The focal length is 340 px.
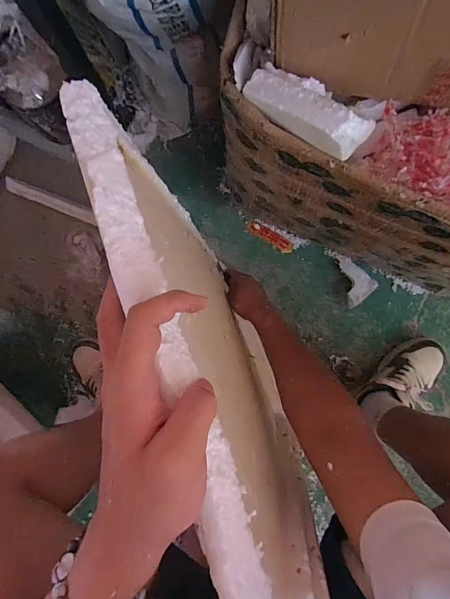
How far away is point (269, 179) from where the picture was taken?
21.92 inches

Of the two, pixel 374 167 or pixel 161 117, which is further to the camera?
pixel 161 117

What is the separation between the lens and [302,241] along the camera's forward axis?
2.616 feet

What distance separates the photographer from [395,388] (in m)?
0.642

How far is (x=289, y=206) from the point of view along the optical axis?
601mm

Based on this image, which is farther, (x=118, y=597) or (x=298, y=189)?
(x=298, y=189)

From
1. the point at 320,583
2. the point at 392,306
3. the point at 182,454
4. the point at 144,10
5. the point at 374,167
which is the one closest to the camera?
the point at 182,454

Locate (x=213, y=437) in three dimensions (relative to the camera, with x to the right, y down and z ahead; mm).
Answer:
(-8, 90, 218)

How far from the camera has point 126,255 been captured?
0.224 m

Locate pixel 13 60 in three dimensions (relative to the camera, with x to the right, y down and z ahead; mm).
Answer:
(-438, -495, 698)

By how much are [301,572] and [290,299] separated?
1.858ft

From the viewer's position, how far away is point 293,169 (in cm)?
47.8

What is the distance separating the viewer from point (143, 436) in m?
0.181

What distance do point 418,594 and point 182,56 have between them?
772 millimetres

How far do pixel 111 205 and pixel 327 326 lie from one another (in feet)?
2.108

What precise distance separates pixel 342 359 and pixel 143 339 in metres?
0.656

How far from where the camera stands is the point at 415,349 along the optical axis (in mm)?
693

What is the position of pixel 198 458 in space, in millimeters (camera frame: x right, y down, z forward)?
(-14, 87, 185)

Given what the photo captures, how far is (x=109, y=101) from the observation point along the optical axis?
726 mm

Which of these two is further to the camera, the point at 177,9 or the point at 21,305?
the point at 21,305

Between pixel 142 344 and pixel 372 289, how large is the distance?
65.1cm

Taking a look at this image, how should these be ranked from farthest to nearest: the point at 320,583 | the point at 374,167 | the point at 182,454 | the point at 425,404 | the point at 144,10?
the point at 425,404, the point at 144,10, the point at 374,167, the point at 320,583, the point at 182,454

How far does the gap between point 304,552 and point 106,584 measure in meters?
0.196
